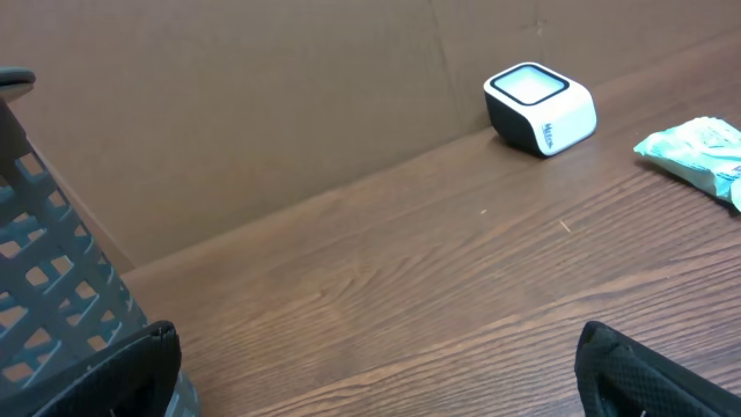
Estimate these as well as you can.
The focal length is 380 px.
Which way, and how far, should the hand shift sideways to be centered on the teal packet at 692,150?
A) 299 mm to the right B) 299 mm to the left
A)
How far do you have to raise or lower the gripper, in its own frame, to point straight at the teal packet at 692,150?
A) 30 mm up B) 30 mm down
B)
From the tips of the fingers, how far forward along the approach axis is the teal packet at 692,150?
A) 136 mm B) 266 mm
B)
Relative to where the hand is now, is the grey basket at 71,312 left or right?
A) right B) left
B)
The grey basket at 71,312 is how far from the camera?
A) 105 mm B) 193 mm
B)
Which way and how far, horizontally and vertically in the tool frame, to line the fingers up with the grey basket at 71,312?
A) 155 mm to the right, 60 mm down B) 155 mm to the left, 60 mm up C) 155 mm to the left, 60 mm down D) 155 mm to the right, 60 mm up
C)
